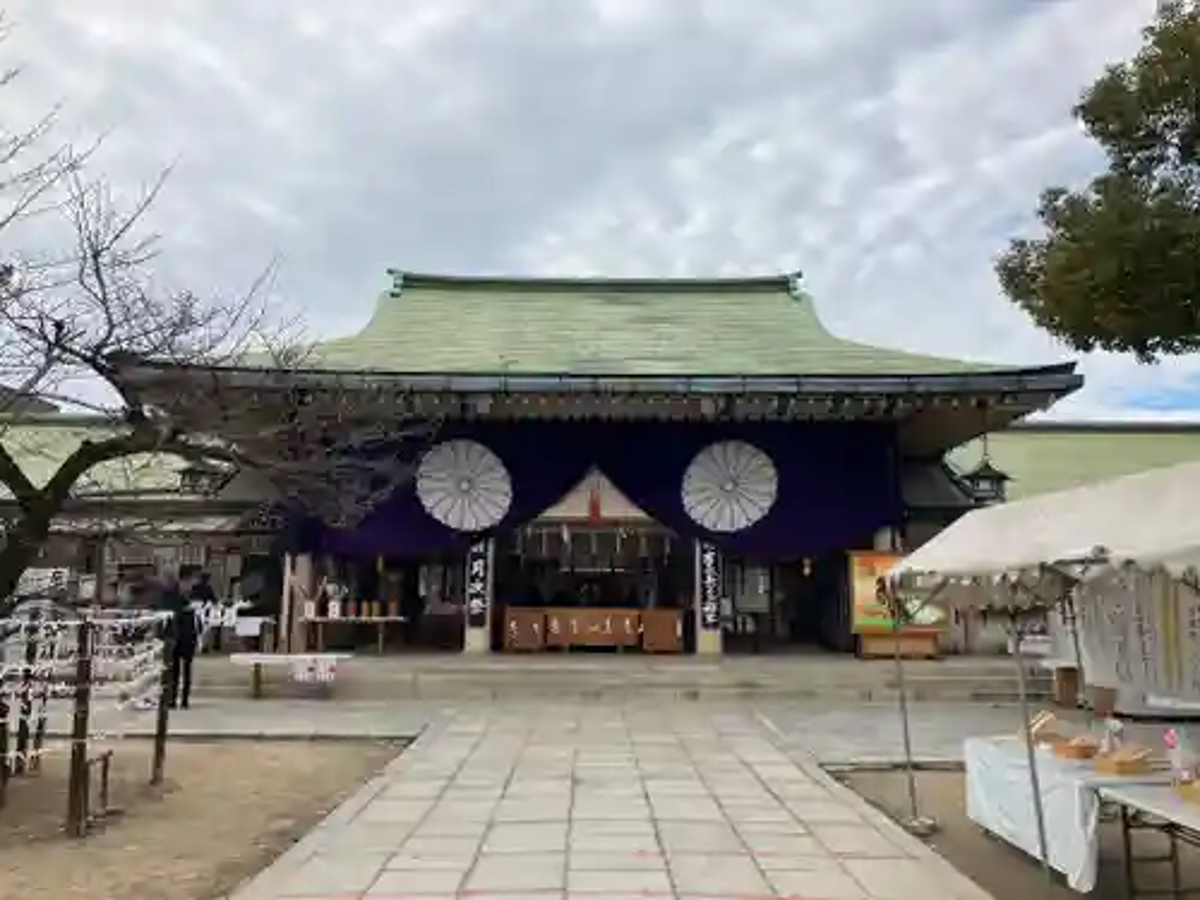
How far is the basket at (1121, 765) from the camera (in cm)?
468.4
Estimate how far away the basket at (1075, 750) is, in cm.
503.9
